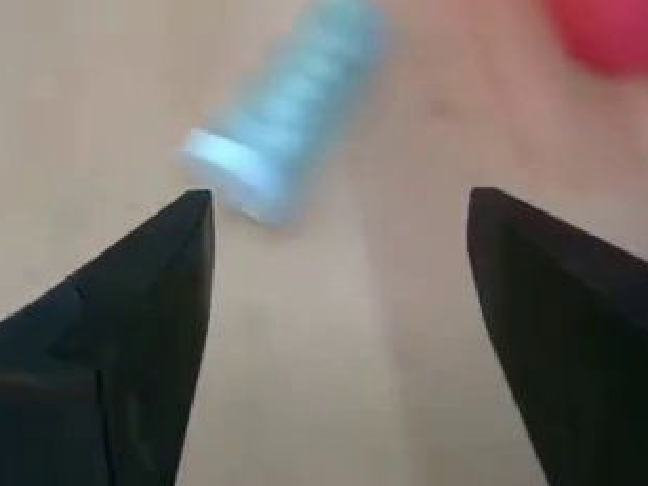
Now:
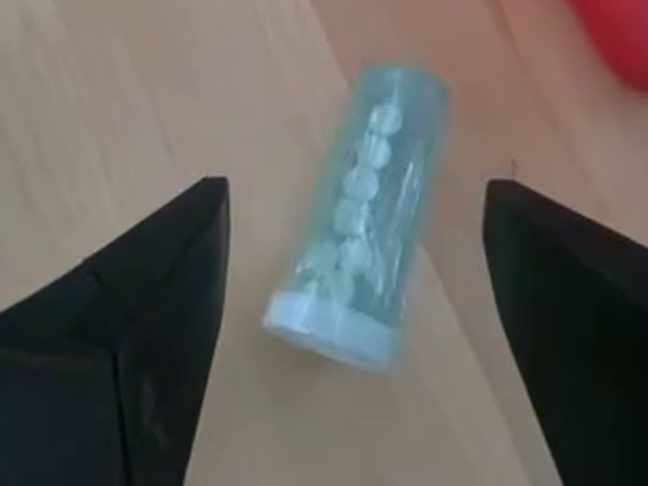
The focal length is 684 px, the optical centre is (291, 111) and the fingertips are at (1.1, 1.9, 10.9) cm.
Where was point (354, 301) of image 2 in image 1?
[266, 161]
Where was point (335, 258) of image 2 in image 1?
[254, 131]
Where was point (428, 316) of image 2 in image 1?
[340, 208]
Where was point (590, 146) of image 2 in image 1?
[525, 106]
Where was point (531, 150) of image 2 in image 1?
[465, 99]
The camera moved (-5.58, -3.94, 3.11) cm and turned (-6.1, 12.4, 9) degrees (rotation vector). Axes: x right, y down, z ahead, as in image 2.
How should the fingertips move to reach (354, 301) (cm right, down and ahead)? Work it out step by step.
In image 1: (266, 161)
Lens distortion: small
Without the rotation = (266, 161) rotated by (6.1, -12.4, -9) degrees = (118, 104)
Shift in x = 118 − 354 = -236 px
Pixels from centre = 118 − 291 = -173 px
Depth = (focal length × move right − pixels from centre × move ahead) ÷ shift = (684 × (-5.58) − (-173) × 3.11) ÷ (-236) = (-3816.72 − (-538.03)) ÷ (-236) = -3278.69 ÷ (-236) = 13.9 cm
Right of the camera = (x − centre x) × depth ÷ focal length = (354 − 291) × 13.9 ÷ 684 = 1.3 cm
Down from the camera = (y − centre y) × depth ÷ focal length = (301 − 111) × 13.9 ÷ 684 = 3.9 cm
Offset = (right, down, depth) − fingertips = (1.3, 3.9, 13.9) − (1.1, 1.9, 10.9) = (0.2, 2.0, 3.0) cm
Between the fingers? no
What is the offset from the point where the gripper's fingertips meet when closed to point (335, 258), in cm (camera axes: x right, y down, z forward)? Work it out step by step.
In image 1: (254, 131)
Lens distortion: small
Without the rotation = (254, 131) rotated by (6.1, -12.4, -9) degrees = (100, 75)
Shift in x = 100 − 335 = -235 px
Pixels from centre = 100 − 291 = -191 px
Depth = (focal length × move right − pixels from centre × move ahead) ÷ shift = (684 × (-5.58) − (-191) × 3.11) ÷ (-235) = (-3816.72 − (-594.01)) ÷ (-235) = -3222.71 ÷ (-235) = 13.7 cm
Right of the camera = (x − centre x) × depth ÷ focal length = (335 − 291) × 13.7 ÷ 684 = 0.9 cm
Down from the camera = (y − centre y) × depth ÷ focal length = (258 − 111) × 13.7 ÷ 684 = 2.9 cm
Offset = (right, down, depth) − fingertips = (0.9, 2.9, 13.7) − (1.1, 1.9, 10.9) = (-0.2, 1.0, 2.8) cm
Between the fingers? no
